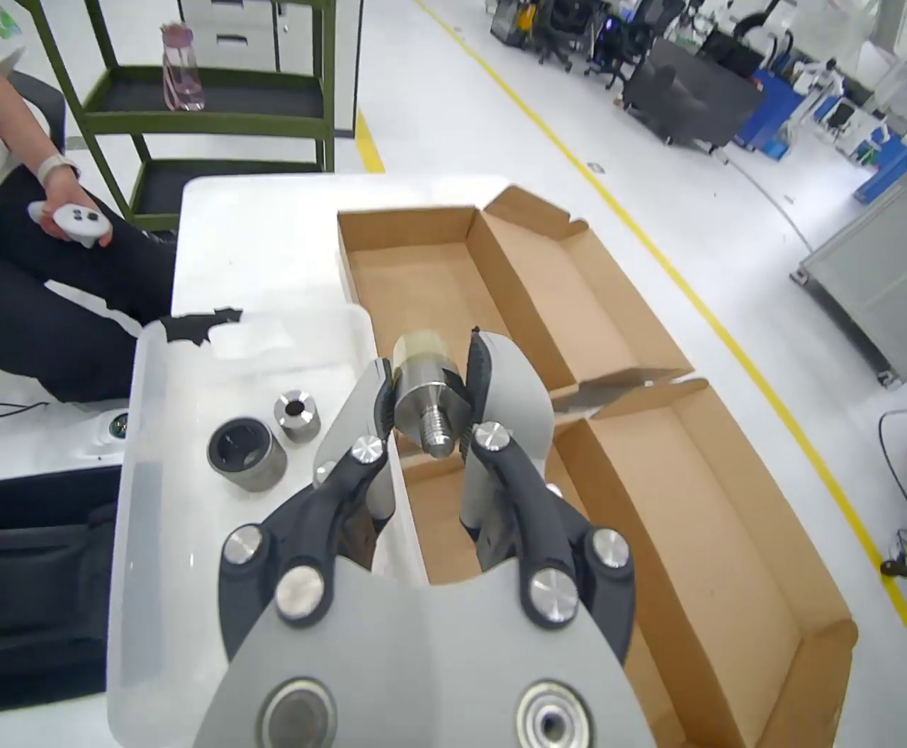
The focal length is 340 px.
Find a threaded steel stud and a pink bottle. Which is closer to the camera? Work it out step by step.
Threaded steel stud: at (424, 400), depth: about 10.8 cm
Pink bottle: at (181, 68), depth: about 86.2 cm
Comparison: 10.8 < 86.2
Closer to the camera: threaded steel stud
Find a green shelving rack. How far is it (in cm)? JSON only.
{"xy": [205, 121], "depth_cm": 86.9}
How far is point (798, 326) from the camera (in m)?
1.711
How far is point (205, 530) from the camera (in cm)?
29.9
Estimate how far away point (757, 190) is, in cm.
265.9
